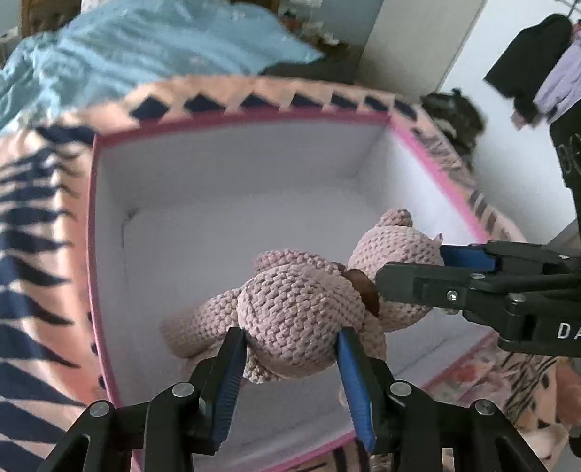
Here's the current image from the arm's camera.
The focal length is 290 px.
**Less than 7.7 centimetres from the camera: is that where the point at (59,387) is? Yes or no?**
No.

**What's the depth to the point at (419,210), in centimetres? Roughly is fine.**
29 centimetres.

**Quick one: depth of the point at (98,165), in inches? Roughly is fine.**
7 inches.

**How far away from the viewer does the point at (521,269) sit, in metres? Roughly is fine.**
0.13 metres.

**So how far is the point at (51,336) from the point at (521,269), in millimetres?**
349 millimetres.

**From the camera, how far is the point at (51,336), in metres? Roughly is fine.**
0.17 metres.

